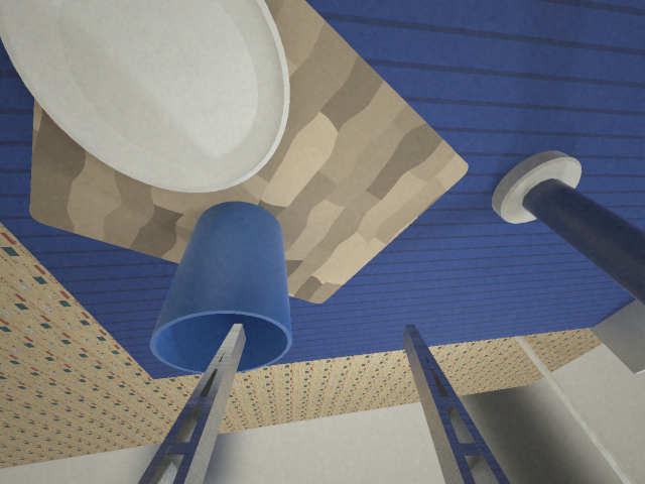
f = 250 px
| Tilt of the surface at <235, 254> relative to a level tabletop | 89° |
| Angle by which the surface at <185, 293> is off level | 89° |
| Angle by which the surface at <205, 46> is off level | 0° |
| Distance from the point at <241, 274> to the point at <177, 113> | 138 mm |
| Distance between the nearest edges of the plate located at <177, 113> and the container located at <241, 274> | 21 mm |
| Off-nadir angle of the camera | 43° |
